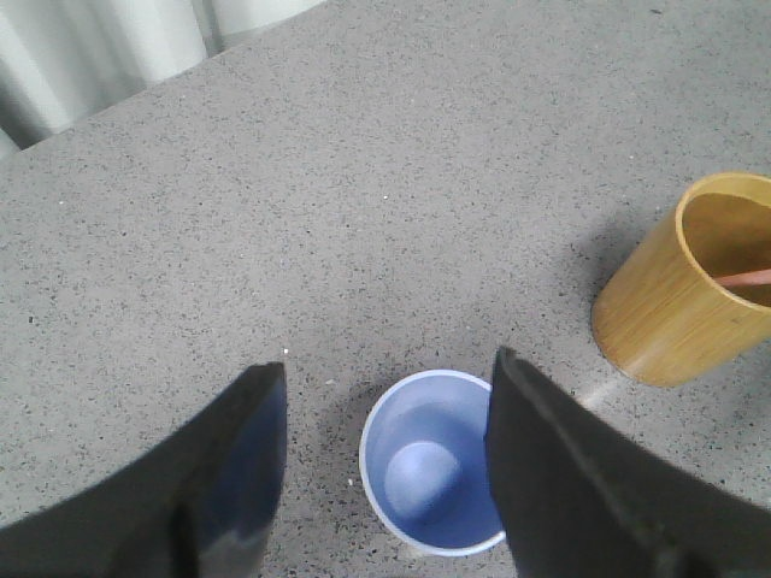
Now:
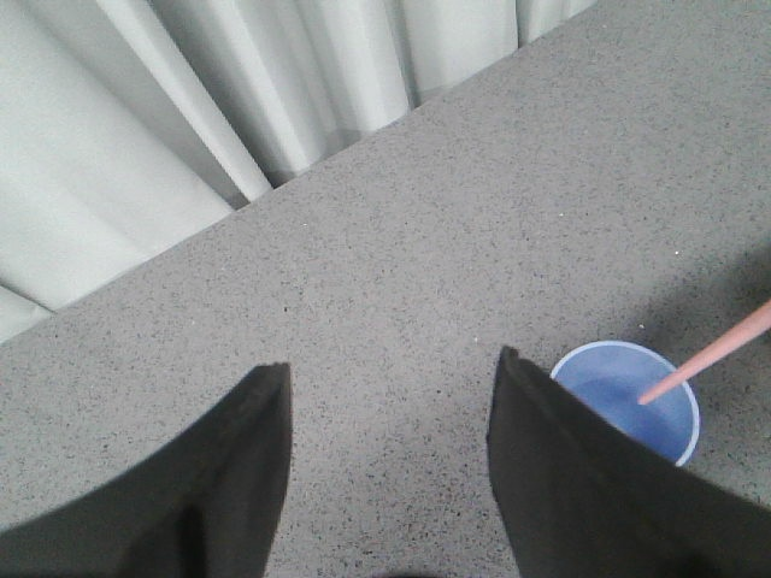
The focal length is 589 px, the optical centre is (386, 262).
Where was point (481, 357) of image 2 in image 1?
[292, 372]
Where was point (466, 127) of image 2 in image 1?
[277, 84]
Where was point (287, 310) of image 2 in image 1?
[33, 320]
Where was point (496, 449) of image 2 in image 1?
on the gripper
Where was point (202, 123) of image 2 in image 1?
out of view
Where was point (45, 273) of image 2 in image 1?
out of view
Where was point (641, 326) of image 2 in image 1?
[468, 328]
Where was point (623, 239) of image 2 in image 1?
[450, 227]
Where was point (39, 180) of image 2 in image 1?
out of view
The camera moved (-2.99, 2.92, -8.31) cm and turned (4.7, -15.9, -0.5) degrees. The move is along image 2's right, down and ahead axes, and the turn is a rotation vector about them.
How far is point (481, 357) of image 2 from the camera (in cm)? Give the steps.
Same point in image 1: (292, 372)
Lens distortion: small
Corrected for the turn = (292, 372) rotated by (-4.7, 15.9, 0.5) degrees = (455, 422)
Shift in y = 422 − 357 = 65 px
Pixels from centre = 422 − 262 = 160 px
Depth = (focal length × move down − pixels from centre × move ahead) / shift = (589 × 2.92 − 160 × (-8.31)) / 65 = (1719.88 − (-1329.6)) / 65 = 3049.48 / 65 = 46.9 cm
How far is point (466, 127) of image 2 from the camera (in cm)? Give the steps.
Same point in image 1: (277, 84)
Lens distortion: small
Corrected for the turn = (277, 84) rotated by (-4.7, 15.9, 0.5) degrees = (444, 137)
Shift in x = 444 − 466 = -22 px
Pixels from centre = 444 − 386 = 58 px
Depth = (focal length × move right − pixels from centre × move ahead) / shift = (589 × (-2.99) − 58 × (-8.31)) / (-22) = (-1761.11 − (-481.98)) / (-22) = -1279.13 / (-22) = 58.1 cm
